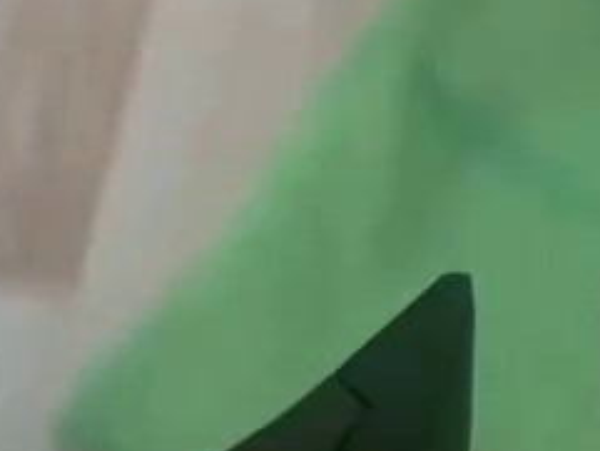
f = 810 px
What's the z-distance of point column 250, row 38 from the camera, in centimeters? Answer: 21 cm
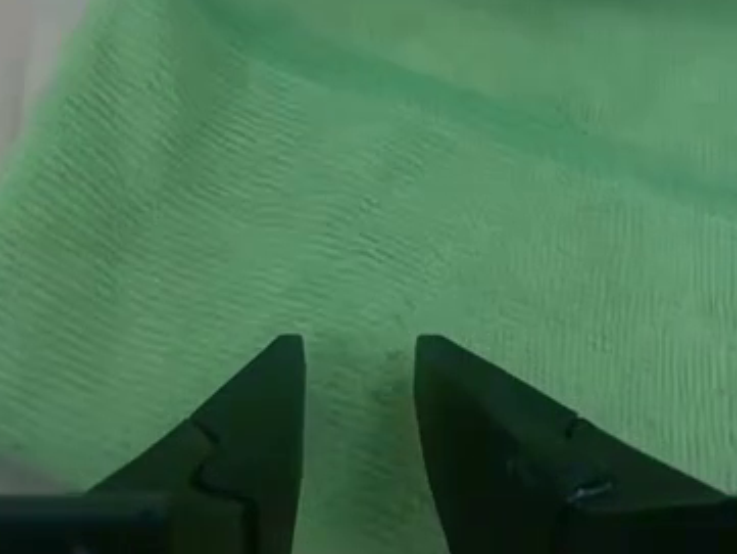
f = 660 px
What's the z-distance of point column 556, row 60 from the camera, in centimeters? Answer: 14 cm
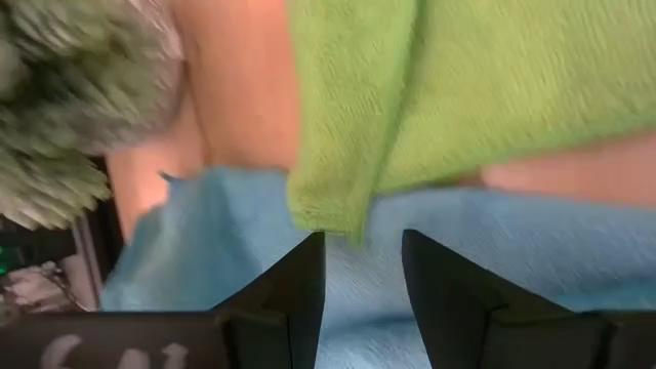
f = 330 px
What's the z-distance of point column 508, row 323 from the camera, in centimeters? Answer: 5 cm
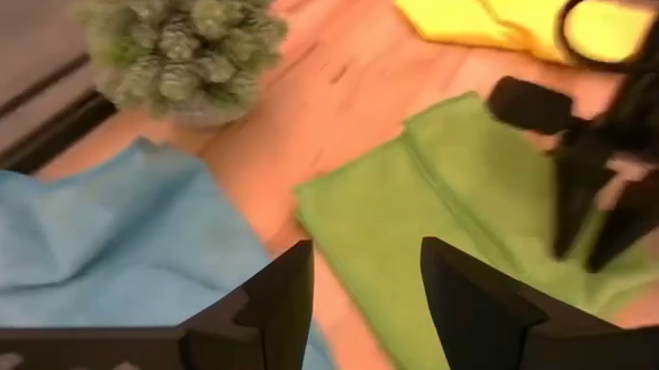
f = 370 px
What's the z-distance of point column 1, row 292 from the camera, in centimeters? Answer: 24 cm
